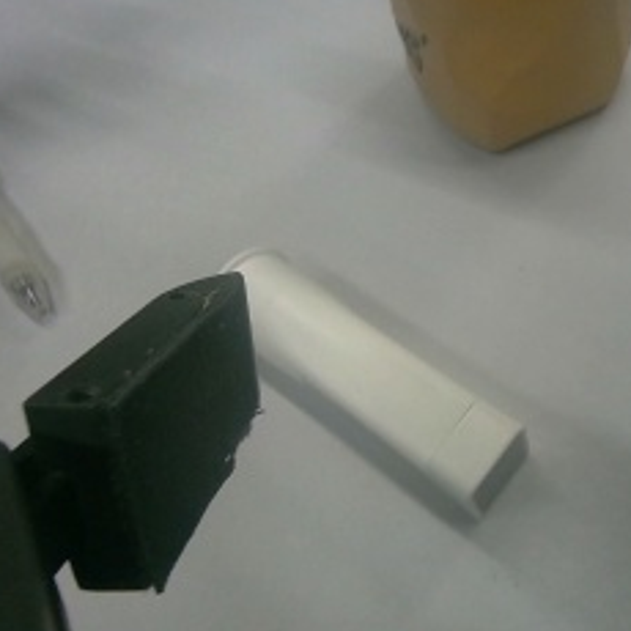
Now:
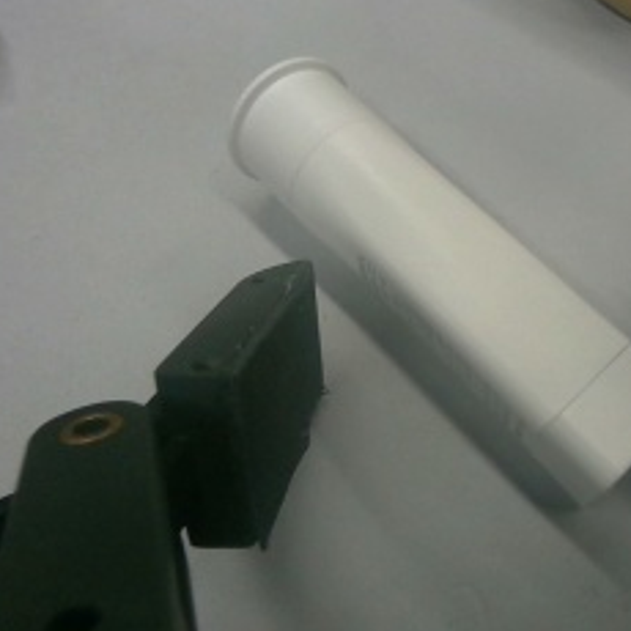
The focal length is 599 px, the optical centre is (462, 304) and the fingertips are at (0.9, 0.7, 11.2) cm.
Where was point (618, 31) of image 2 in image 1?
[485, 162]
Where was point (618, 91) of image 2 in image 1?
[488, 209]
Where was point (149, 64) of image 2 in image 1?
[158, 265]
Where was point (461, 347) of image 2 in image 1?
[368, 423]
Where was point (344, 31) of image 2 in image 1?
[290, 209]
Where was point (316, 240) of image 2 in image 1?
[272, 366]
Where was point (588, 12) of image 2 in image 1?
[463, 153]
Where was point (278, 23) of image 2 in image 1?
[243, 214]
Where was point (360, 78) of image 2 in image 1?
[305, 240]
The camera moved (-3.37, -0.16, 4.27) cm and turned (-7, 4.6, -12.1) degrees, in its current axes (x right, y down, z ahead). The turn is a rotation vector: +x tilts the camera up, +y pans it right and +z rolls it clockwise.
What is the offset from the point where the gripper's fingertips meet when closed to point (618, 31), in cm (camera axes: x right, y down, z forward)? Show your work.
Same point in image 1: (485, 162)
Lens distortion: small
Corrected for the turn = (485, 162) rotated by (7, -4.6, 12.1) degrees = (475, 86)
Disparity in x = 475 - 618 = -143 px
Pixels from centre = 475 - 462 = 13 px
Depth = (focal length * move right - pixels from centre * move ahead) / disparity = (599 * (-3.37) - 13 * 4.27) / (-143) = (-2018.63 - 55.51) / (-143) = -2074.14 / (-143) = 14.5 cm
Right of the camera = (x - centre x) * depth / focal length = (618 - 462) * 14.5 / 599 = 3.8 cm
Down from the camera = (y - centre y) * depth / focal length = (31 - 304) * 14.5 / 599 = -6.6 cm
Offset = (right, down, depth) - fingertips = (3.8, -6.6, 14.5) - (0.9, 0.7, 11.2) = (2.9, -7.3, 3.3) cm
If I closed now, would that point be between the fingertips? no
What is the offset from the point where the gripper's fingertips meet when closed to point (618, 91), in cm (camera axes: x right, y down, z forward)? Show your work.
Same point in image 1: (488, 209)
Lens distortion: small
Corrected for the turn = (488, 209) rotated by (7, -4.6, 12.1) degrees = (468, 136)
Disparity in x = 468 - 618 = -150 px
Pixels from centre = 468 - 462 = 6 px
Depth = (focal length * move right - pixels from centre * move ahead) / disparity = (599 * (-3.37) - 6 * 4.27) / (-150) = (-2018.63 - 25.62) / (-150) = -2044.25 / (-150) = 13.6 cm
Right of the camera = (x - centre x) * depth / focal length = (618 - 462) * 13.6 / 599 = 3.5 cm
Down from the camera = (y - centre y) * depth / focal length = (91 - 304) * 13.6 / 599 = -4.8 cm
Offset = (right, down, depth) - fingertips = (3.5, -4.8, 13.6) - (0.9, 0.7, 11.2) = (2.6, -5.5, 2.4) cm
If I closed now, would that point be between the fingertips? no
